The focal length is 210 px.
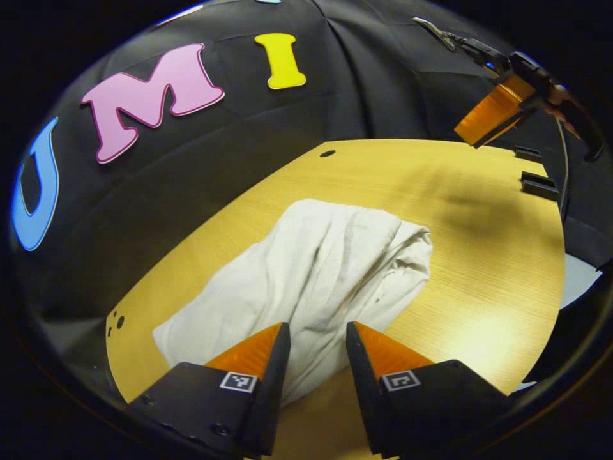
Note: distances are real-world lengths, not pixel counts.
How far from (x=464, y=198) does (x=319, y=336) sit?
29.9cm

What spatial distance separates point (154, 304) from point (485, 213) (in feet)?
2.057

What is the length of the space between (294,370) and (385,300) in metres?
0.105

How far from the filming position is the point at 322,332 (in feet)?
0.474

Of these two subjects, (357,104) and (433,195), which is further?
(357,104)

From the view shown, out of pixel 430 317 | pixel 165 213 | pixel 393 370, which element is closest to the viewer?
pixel 393 370

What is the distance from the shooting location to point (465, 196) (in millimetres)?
247

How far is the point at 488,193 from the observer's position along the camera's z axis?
0.227 metres

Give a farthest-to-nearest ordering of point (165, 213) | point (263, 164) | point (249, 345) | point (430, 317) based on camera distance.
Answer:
point (263, 164), point (165, 213), point (430, 317), point (249, 345)

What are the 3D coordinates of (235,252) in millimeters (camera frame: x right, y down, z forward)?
(-127, 45, 347)

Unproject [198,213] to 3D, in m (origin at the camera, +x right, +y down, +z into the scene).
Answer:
(-0.278, -0.048, 0.475)

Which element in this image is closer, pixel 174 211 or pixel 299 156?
pixel 174 211

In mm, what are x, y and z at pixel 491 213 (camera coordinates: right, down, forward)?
(258, -29, 198)

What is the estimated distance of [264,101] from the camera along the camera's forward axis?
0.451m

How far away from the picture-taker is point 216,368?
0.066 meters

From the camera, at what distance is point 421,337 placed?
4.79 inches

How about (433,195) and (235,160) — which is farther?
(235,160)

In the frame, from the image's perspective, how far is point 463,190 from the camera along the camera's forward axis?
0.260 m

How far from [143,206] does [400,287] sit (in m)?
0.511

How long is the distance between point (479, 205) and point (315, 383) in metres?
0.326

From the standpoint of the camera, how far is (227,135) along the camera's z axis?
0.431m

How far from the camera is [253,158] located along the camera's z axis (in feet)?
1.700

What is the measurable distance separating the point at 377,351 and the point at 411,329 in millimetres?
69
